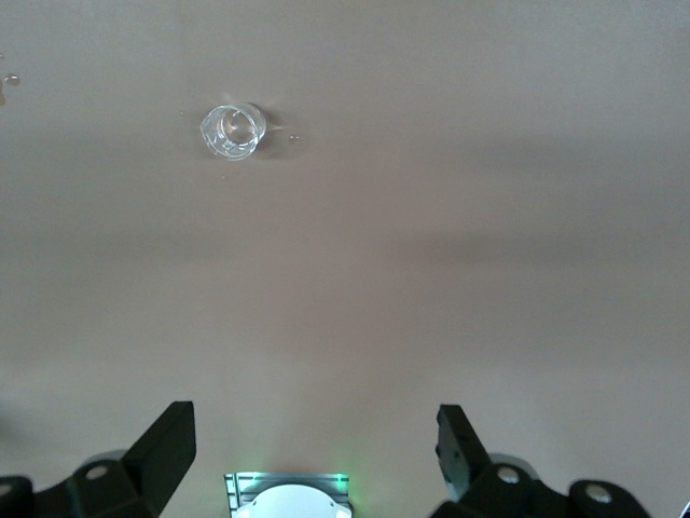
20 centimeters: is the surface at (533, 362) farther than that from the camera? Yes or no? Yes
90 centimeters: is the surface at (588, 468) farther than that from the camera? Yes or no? No
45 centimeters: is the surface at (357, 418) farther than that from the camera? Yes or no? Yes
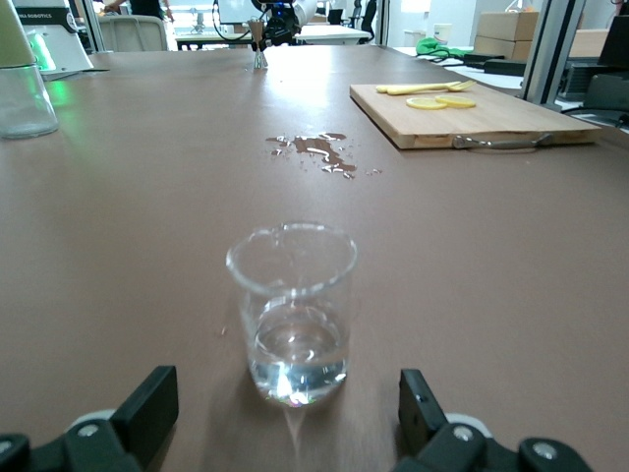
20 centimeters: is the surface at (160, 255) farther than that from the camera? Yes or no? Yes
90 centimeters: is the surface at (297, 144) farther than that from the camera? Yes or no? No
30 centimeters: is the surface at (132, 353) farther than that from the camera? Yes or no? No
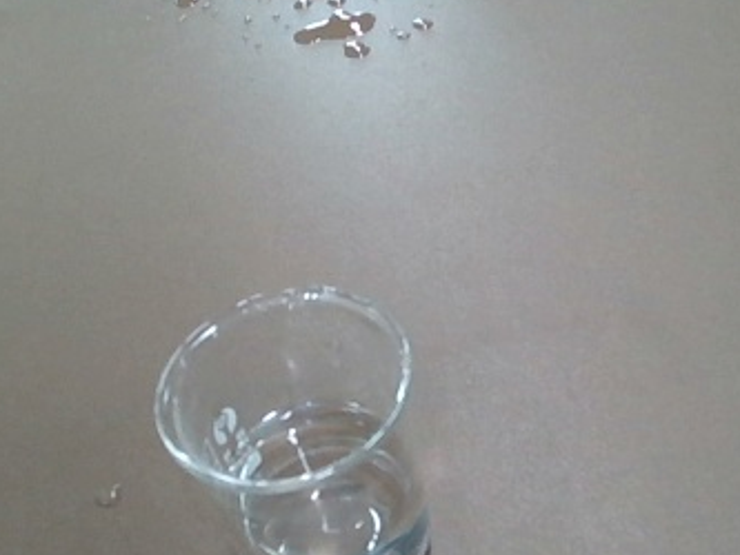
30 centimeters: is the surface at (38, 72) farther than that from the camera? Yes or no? Yes
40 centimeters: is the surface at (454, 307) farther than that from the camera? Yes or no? No
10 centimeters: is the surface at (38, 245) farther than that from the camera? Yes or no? Yes
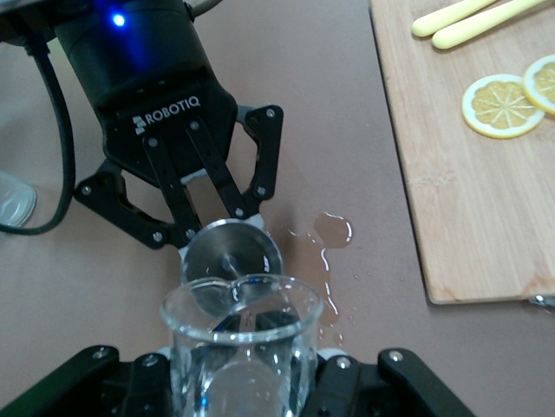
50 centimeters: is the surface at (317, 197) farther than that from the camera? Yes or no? No
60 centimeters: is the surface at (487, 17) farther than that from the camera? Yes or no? No
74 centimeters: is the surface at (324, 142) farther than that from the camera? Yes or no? No
